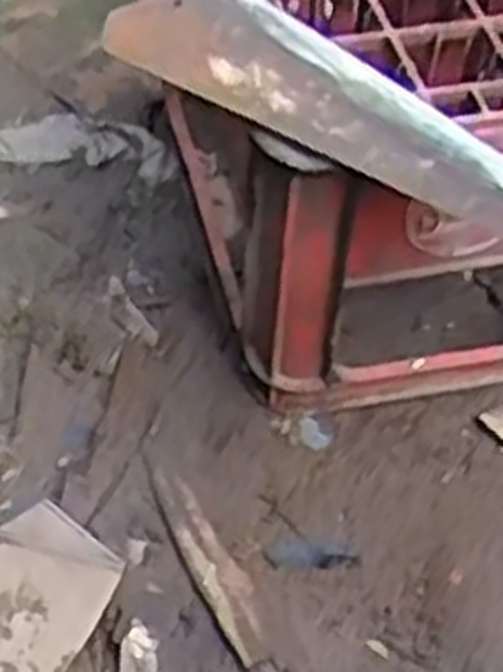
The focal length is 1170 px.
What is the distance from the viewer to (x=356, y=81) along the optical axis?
759 mm

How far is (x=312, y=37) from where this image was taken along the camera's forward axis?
0.79 m

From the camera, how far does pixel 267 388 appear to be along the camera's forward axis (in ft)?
2.91

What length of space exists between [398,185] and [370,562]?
0.27m

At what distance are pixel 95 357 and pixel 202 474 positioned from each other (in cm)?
14.4

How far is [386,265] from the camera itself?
2.697ft

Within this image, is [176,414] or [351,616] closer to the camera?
[351,616]

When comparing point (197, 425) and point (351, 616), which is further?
point (197, 425)

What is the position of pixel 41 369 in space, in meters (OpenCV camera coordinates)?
(-0.167, 0.027, 0.928)

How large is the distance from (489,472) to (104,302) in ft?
1.12

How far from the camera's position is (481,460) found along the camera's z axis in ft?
2.83

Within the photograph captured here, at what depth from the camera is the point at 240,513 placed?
82.9 cm

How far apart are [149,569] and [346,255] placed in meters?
0.25

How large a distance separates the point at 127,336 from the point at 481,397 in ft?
0.92

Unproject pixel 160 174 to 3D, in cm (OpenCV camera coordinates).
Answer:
(-8.1, -14.1, 105.7)

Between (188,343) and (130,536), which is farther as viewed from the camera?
(188,343)

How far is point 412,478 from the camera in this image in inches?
34.13

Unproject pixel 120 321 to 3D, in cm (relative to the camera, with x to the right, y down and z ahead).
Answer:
(-10.7, -1.1, 96.0)

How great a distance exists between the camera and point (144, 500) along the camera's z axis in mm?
844

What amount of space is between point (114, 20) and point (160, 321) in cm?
25.7

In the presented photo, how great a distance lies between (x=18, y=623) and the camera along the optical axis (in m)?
0.76
